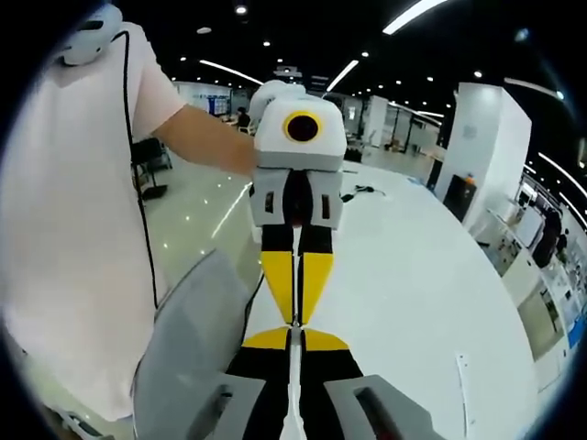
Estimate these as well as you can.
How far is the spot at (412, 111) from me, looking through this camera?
444.6 cm.
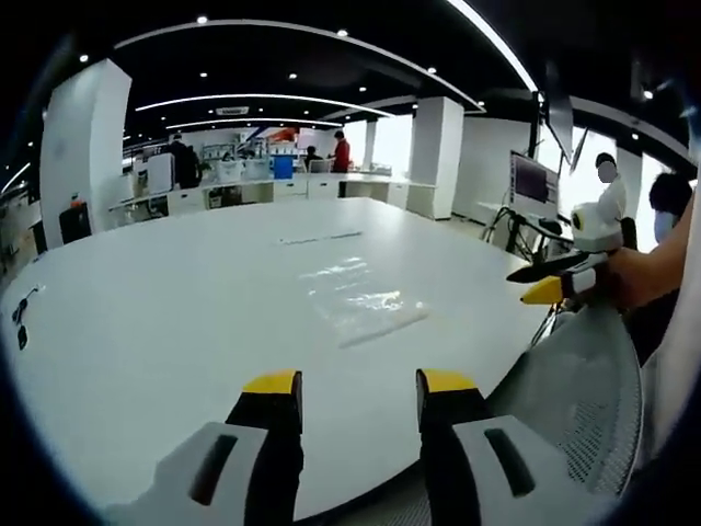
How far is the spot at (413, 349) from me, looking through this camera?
30.2 cm.
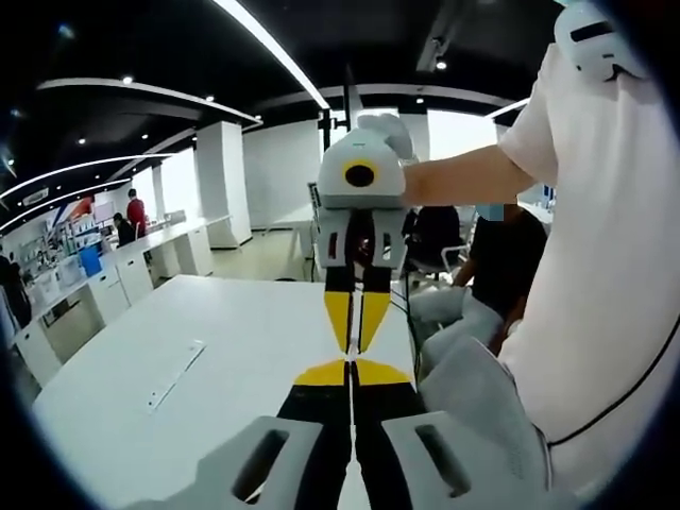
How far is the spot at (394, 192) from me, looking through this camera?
18.5 cm.
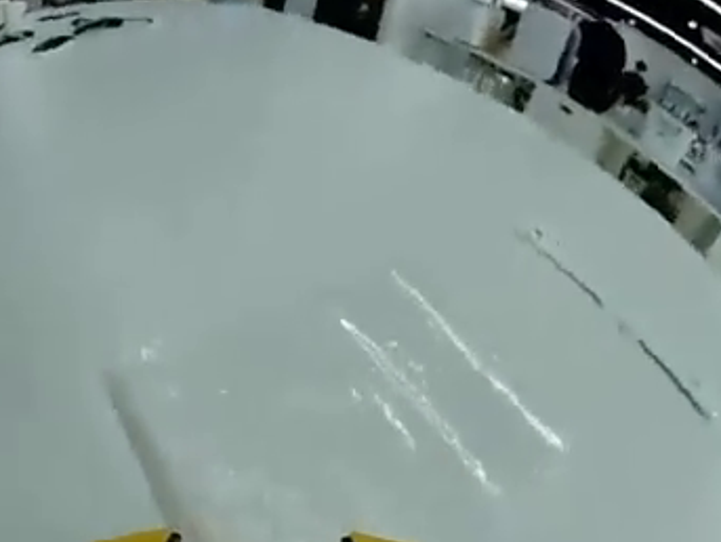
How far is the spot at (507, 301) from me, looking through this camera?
34.3 cm.
